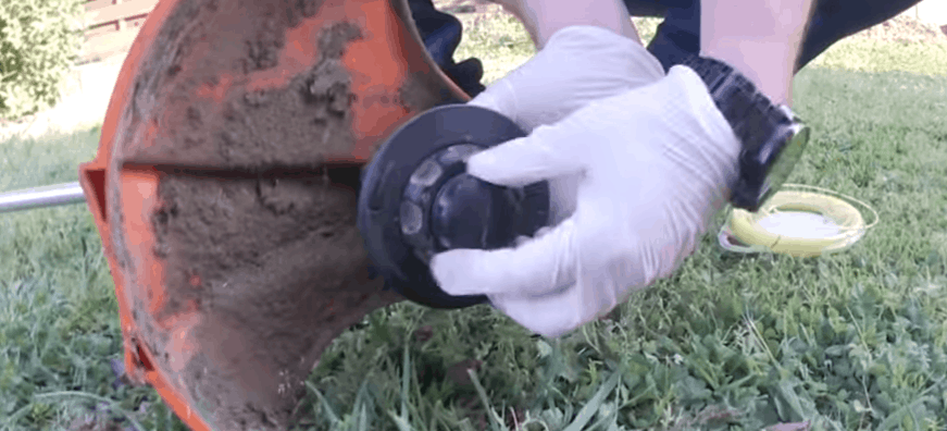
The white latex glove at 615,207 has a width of 10.2 cm.
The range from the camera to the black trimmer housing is 74.4 cm.
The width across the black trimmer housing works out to 11.5 cm.
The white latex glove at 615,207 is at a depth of 69.5 cm.
